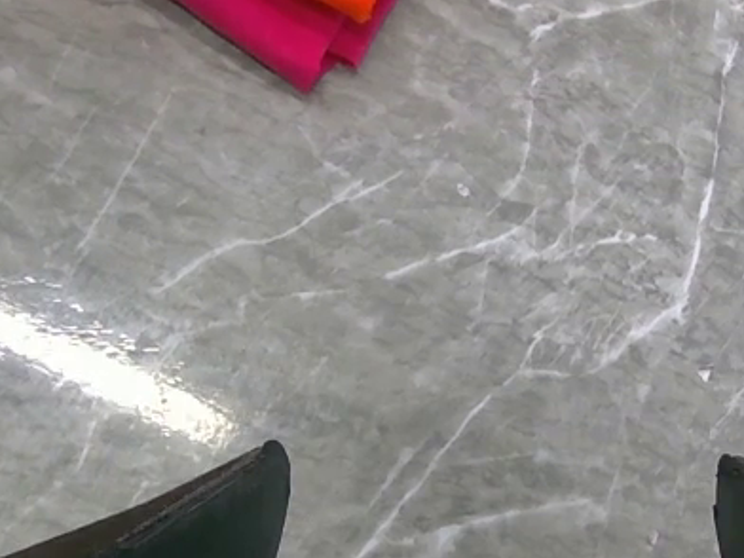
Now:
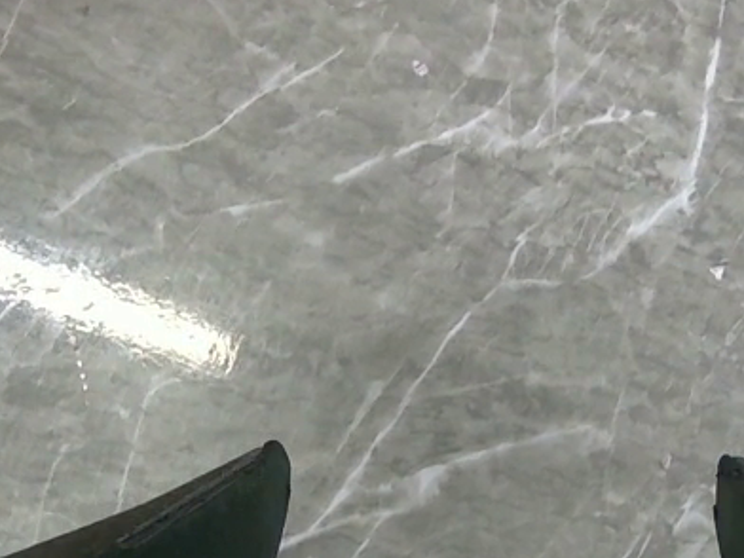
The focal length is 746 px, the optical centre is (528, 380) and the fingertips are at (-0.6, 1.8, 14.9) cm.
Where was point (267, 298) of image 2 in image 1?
[323, 370]
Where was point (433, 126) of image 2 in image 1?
[471, 237]
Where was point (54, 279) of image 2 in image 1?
[153, 343]
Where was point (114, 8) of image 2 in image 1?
[225, 130]
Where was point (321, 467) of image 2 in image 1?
[356, 519]
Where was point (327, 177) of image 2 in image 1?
[381, 273]
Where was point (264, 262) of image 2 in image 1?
[323, 340]
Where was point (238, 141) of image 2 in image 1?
[311, 240]
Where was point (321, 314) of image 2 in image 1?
[366, 387]
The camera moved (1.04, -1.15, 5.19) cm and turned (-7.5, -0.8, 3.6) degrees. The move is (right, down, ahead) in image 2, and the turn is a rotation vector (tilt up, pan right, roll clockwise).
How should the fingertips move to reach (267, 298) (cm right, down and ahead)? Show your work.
In image 1: (323, 370)
Lens distortion: small
Without the rotation = (323, 370) rotated by (7.5, 0.8, -3.6) degrees = (329, 285)
Disparity in x = 329 - 267 = 62 px
Pixels from centre = 329 - 528 = -199 px
Depth = (focal length * move right - pixels from centre * move ahead) / disparity = (746 * 1.04 - (-199) * 5.19) / 62 = (775.84 - (-1032.81)) / 62 = 1808.65 / 62 = 29.2 cm
Right of the camera = (x - centre x) * depth / focal length = (267 - 528) * 29.2 / 746 = -10.2 cm
Down from the camera = (y - centre y) * depth / focal length = (298 - 380) * 29.2 / 746 = -3.2 cm
From the fingertips = (right, down, depth) - fingertips = (-10.2, -3.2, 29.2) - (-0.6, 1.8, 14.9) = (-9.6, -5.0, 14.3) cm
Between the fingers? no
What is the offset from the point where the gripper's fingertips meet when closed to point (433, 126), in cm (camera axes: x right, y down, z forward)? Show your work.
In image 1: (471, 237)
Lens distortion: small
Without the rotation = (471, 237) rotated by (7.5, 0.8, -3.6) degrees = (467, 137)
Disparity in x = 467 - 433 = 34 px
Pixels from centre = 467 - 528 = -61 px
Depth = (focal length * move right - pixels from centre * move ahead) / disparity = (746 * 1.04 - (-61) * 5.19) / 34 = (775.84 - (-316.59)) / 34 = 1092.43 / 34 = 32.1 cm
Right of the camera = (x - centre x) * depth / focal length = (433 - 528) * 32.1 / 746 = -4.1 cm
Down from the camera = (y - centre y) * depth / focal length = (126 - 380) * 32.1 / 746 = -10.9 cm
From the fingertips = (right, down, depth) - fingertips = (-4.1, -10.9, 32.1) - (-0.6, 1.8, 14.9) = (-3.5, -12.7, 17.2) cm
Between the fingers? no
